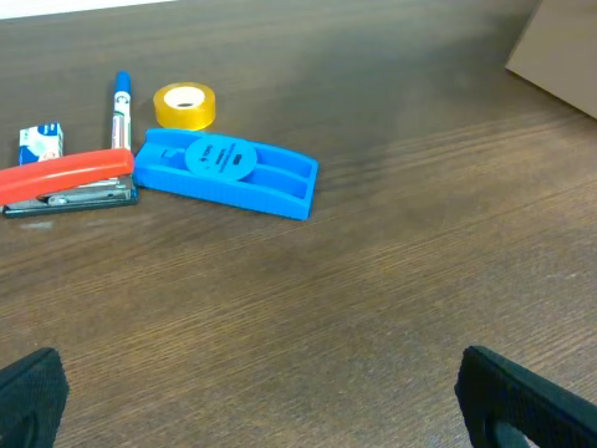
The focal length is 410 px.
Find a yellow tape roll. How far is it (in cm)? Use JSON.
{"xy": [184, 100], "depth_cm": 36.4}
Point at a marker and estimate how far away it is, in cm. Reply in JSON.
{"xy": [121, 118], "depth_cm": 34.7}
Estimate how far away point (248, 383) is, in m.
0.22
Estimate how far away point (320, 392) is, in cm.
22.1
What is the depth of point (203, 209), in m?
0.30
